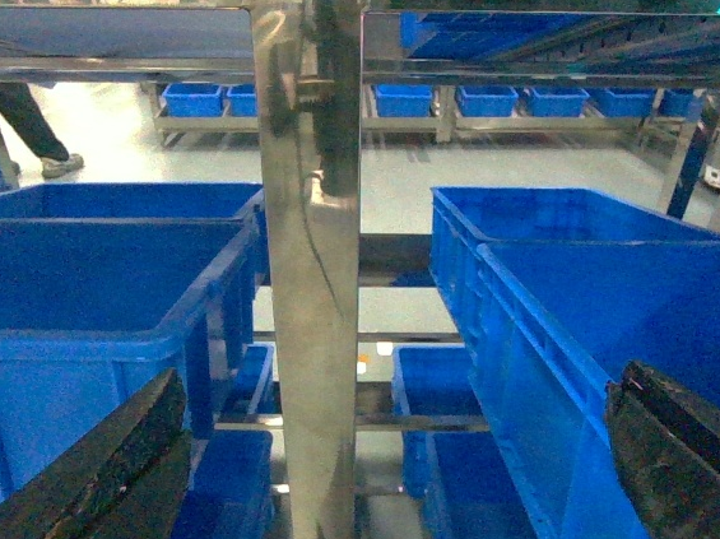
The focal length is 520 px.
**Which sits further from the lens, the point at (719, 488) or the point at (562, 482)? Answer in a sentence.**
The point at (562, 482) is further.

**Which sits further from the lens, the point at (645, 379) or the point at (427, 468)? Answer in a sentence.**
The point at (427, 468) is further.

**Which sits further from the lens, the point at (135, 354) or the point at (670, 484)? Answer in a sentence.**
The point at (135, 354) is further.

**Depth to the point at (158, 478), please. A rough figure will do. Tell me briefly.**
Close to 89 mm.

